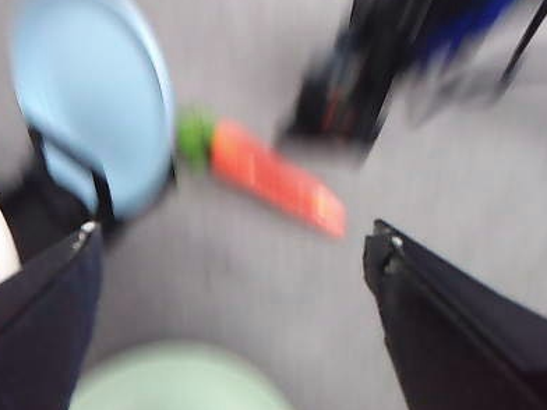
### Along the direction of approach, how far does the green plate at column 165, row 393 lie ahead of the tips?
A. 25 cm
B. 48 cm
A.

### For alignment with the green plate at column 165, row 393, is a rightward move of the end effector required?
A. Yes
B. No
B.

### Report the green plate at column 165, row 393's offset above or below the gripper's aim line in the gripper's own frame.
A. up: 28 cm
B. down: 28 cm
B.

